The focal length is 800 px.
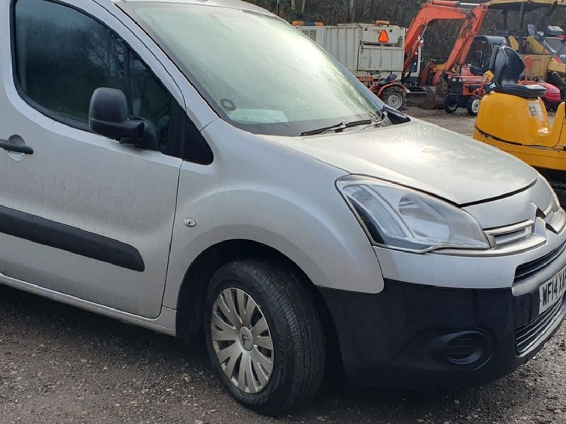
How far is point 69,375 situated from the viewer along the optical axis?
12.7 feet

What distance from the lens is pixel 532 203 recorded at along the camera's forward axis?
3.61m

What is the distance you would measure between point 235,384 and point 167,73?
1.42 meters

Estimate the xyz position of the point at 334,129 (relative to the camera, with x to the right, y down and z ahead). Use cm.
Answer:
(24, -39, 380)

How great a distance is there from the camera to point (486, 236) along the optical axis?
3208mm

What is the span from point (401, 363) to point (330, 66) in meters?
1.99

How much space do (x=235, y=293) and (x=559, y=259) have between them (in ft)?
4.85

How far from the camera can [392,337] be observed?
3120 mm

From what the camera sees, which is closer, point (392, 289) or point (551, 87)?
point (392, 289)

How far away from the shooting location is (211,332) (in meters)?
3.59

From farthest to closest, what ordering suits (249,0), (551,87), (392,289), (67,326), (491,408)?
(249,0), (551,87), (67,326), (491,408), (392,289)

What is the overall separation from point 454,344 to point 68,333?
2.27 m

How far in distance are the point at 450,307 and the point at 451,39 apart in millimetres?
29372

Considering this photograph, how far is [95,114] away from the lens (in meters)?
3.48

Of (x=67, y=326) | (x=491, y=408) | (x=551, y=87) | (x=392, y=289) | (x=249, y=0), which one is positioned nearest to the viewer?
(x=392, y=289)

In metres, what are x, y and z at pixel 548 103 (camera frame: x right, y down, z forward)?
(6.85, -2.79, 20.77)

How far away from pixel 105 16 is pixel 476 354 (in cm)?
226

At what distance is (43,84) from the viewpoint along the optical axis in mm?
3972

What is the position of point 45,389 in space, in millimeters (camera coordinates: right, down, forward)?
(-1120, 840, 3717)

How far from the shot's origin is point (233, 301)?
344cm

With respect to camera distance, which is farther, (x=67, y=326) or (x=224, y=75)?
(x=67, y=326)

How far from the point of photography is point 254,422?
3.43 metres

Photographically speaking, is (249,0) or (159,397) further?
(249,0)
